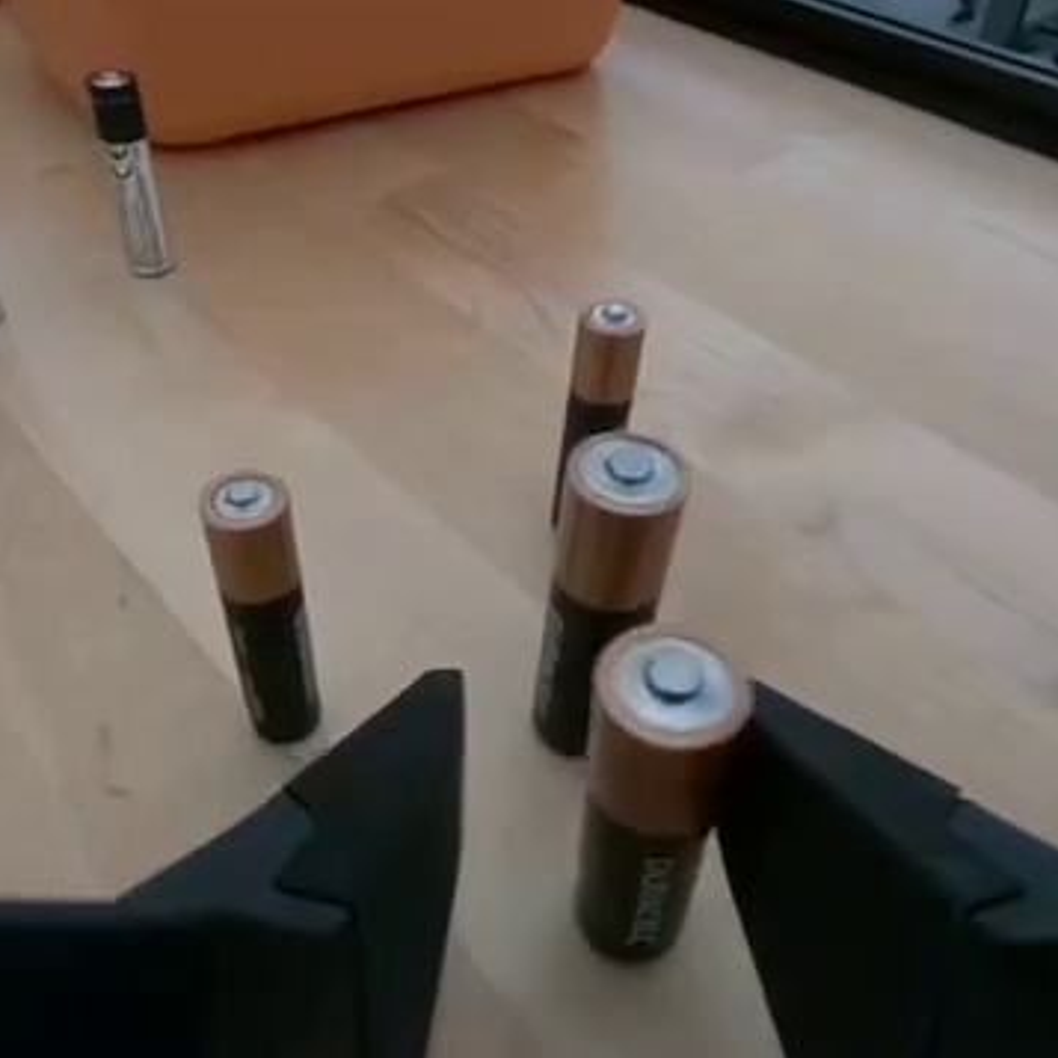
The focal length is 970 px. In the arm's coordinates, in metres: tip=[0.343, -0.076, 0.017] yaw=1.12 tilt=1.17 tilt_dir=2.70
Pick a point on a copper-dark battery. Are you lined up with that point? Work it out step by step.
Copper-dark battery: pixel (668, 689)
Spot straight below the gripper: (583, 833)
Error right in the image ≈ 0.004 m
Error up in the image ≈ -0.013 m (measured parallel to the ground, though from here the point appears above the landing spot)
Image right, in the arm's axes = (cos(yaw), sin(yaw)) = (cos(1.12), sin(1.12)) = (0.436, 0.900)
Image up, in the arm's axes = (-sin(yaw), cos(yaw)) = (-0.900, 0.436)
Move = error right × image right + error up × image up = 0.004 × (0.436, 0.900) + (-0.013) × (-0.900, 0.436) = (0.013, -0.002) m
Target = tip + move = (0.343, -0.076) + (0.013, -0.002) = (0.356, -0.078) m
Distance to move = √(0.013² + (-0.002)²) = 0.013 m
Lined up (within 0.02 m)? 0.013 < 0.02, so yes
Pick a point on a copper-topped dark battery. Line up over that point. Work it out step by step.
Copper-topped dark battery: pixel (629, 481)
Spot straight below the gripper: (583, 833)
Error right in the image ≈ 0.004 m
Error up in the image ≈ 0.014 m
Image right, in the arm's axes = (cos(yaw), sin(yaw)) = (cos(1.12), sin(1.12)) = (0.436, 0.900)
Image up, in the arm's axes = (-sin(yaw), cos(yaw)) = (-0.900, 0.436)
Move = error right × image right + error up × image up = 0.004 × (0.436, 0.900) + 0.014 × (-0.900, 0.436) = (-0.011, 0.010) m
Target = tip + move = (0.343, -0.076) + (-0.011, 0.010) = (0.332, -0.066) m
Distance to move = √((-0.011)² + 0.010²) = 0.015 m
Already lined up (within 0.02 m)? 0.015 < 0.02, so yes
